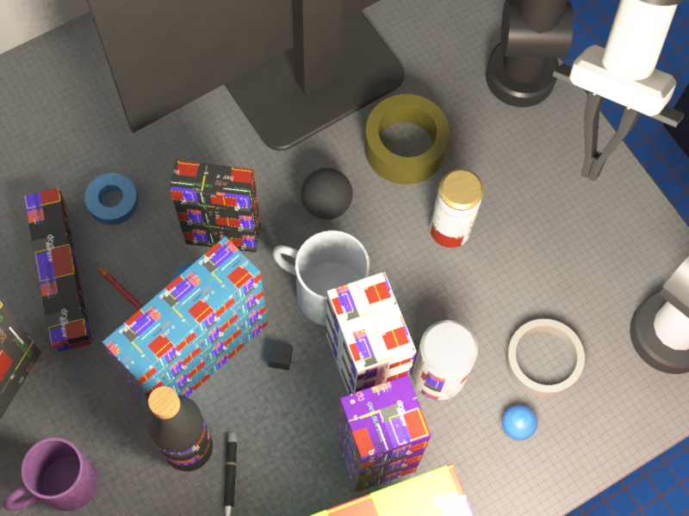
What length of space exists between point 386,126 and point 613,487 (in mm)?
1050

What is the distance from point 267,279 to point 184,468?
0.263m

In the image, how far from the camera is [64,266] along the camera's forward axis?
1.401 meters

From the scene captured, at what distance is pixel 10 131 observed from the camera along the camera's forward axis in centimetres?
150.7

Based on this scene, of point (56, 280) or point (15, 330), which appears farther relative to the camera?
point (56, 280)

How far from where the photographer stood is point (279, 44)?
1428mm

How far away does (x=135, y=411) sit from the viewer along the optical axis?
4.511ft

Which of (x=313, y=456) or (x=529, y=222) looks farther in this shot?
(x=529, y=222)

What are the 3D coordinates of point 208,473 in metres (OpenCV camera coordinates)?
(-0.162, 0.258, 1.350)

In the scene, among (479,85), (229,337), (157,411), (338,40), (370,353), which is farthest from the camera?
(479,85)

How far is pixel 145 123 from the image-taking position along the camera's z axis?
4.603ft

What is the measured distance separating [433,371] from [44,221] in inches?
20.83

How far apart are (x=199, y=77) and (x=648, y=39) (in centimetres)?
59.5

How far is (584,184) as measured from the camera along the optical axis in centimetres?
149.7

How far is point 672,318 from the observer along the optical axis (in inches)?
52.20

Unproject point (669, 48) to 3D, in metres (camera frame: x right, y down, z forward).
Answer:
(0.741, -0.478, 2.576)

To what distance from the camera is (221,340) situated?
131.8 centimetres
